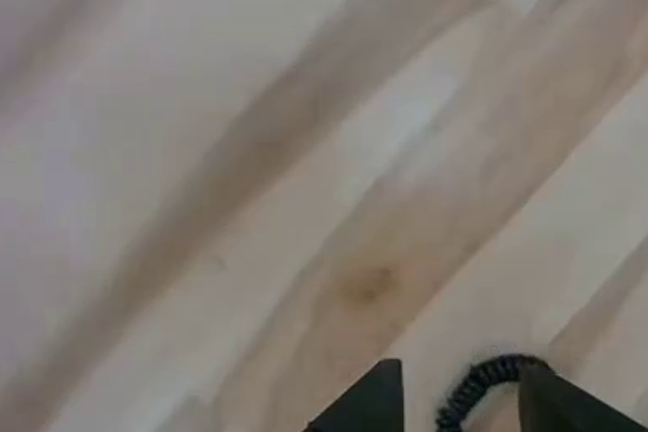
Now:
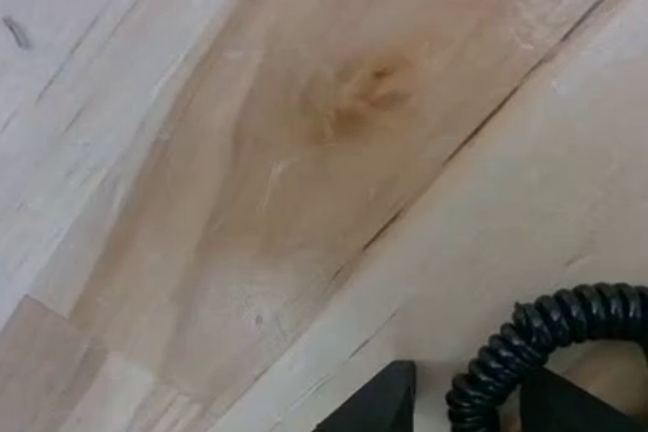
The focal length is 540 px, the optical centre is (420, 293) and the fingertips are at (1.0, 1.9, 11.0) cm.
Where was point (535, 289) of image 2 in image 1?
[479, 359]
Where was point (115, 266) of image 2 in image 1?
[236, 380]
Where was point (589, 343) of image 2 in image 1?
[502, 388]
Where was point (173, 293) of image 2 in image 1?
[269, 390]
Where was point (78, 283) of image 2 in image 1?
[219, 386]
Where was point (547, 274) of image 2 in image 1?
[484, 352]
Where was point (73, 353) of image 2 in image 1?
[208, 428]
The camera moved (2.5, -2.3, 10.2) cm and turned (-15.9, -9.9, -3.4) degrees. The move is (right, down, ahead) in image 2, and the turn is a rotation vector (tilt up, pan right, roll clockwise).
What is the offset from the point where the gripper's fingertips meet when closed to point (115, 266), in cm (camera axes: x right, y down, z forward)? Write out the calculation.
Same point in image 1: (236, 380)
Lens distortion: small
With the camera's turn undone = (236, 380) rotated by (15.9, 9.9, 3.4) degrees = (336, 220)
Disparity in x = 336 - 115 = 221 px
Pixels from centre = 336 - 420 = -84 px
Depth = (focal length × move right - pixels from centre × move ahead) / disparity = (540 × 2.5 - (-84) × 10.2) / 221 = (1350 - (-856.8)) / 221 = 2206.8 / 221 = 10.0 cm
Right of the camera = (x - centre x) × depth / focal length = (115 - 420) × 10.0 / 540 = -5.6 cm
Down from the camera = (y - centre y) × depth / focal length = (266 - 293) × 10.0 / 540 = -0.5 cm
Offset = (right, down, depth) - fingertips = (-5.6, -0.5, 10.0) - (1.0, 1.9, 11.0) = (-6.6, -2.4, -1.0) cm
Between the fingers? no
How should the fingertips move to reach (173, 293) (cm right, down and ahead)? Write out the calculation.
Same point in image 1: (269, 390)
Lens distortion: small
With the camera's turn undone = (269, 390) rotated by (15.9, 9.9, 3.4) degrees = (366, 232)
Disparity in x = 366 - 173 = 193 px
Pixels from centre = 366 - 420 = -54 px
Depth = (focal length × move right - pixels from centre × move ahead) / disparity = (540 × 2.5 - (-54) × 10.2) / 193 = (1350 - (-550.8)) / 193 = 1900.8 / 193 = 9.8 cm
Right of the camera = (x - centre x) × depth / focal length = (173 - 420) × 9.8 / 540 = -4.5 cm
Down from the camera = (y - centre y) × depth / focal length = (293 - 293) × 9.8 / 540 = 0.0 cm
Offset = (right, down, depth) - fingertips = (-4.5, 0.0, 9.8) - (1.0, 1.9, 11.0) = (-5.5, -1.9, -1.2) cm
Between the fingers? no
